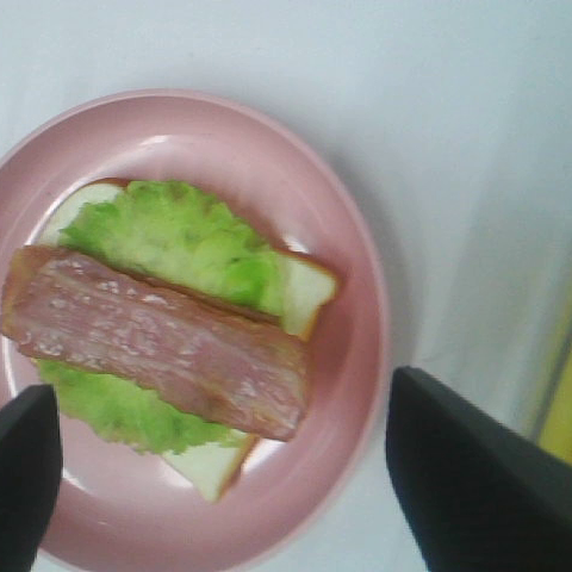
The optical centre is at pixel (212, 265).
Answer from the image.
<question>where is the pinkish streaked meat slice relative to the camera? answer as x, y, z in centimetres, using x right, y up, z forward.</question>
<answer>[0.6, -4.1, 23.5]</answer>
